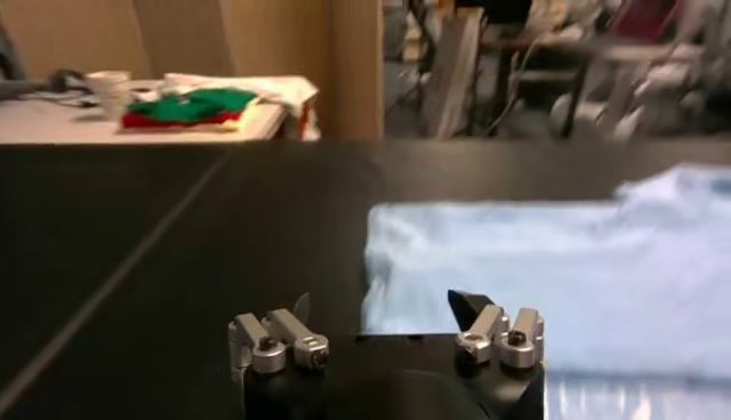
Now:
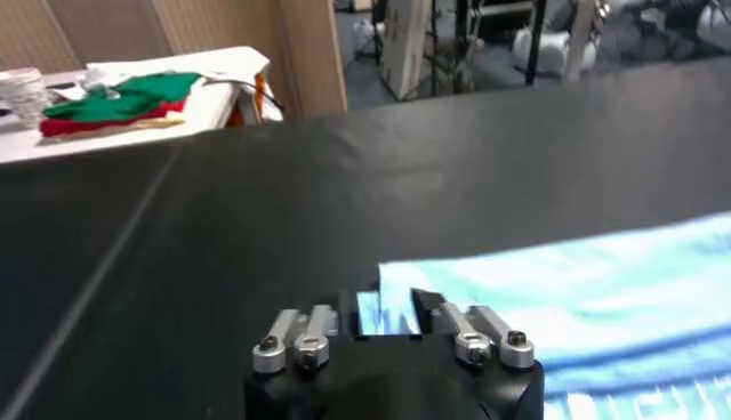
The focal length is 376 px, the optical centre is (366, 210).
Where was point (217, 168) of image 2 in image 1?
[261, 172]
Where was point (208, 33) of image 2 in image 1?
[268, 63]
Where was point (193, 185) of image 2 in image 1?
[239, 183]
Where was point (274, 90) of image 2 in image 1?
[318, 117]
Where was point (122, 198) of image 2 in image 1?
[177, 184]
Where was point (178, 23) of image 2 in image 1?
[244, 51]
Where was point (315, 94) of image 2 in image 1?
[356, 129]
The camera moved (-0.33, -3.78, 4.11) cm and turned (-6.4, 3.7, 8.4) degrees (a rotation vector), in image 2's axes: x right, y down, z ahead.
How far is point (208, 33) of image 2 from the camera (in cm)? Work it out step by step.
Match in image 1: (268, 63)
Lens distortion: small
Corrected for the turn = (268, 63) rotated by (6.4, -3.7, -8.4) degrees = (211, 28)
Disparity in y = 28 - 33 = -5 px, too small to triangulate
Depth ~ 156.9 cm
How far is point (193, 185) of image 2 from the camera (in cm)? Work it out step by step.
Match in image 1: (239, 183)
Lens distortion: small
Corrected for the turn = (239, 183) rotated by (6.4, -3.7, -8.4) degrees = (204, 161)
Disparity in y = 161 - 185 = -24 px
Pixels from centre = 161 - 210 = -49 px
Depth = (focal length * move down - pixels from centre * move ahead) / disparity = (376 * (-3.78) - (-49) * 4.11) / (-24) = (-1421.28 - (-201.39)) / (-24) = -1219.89 / (-24) = 50.8 cm
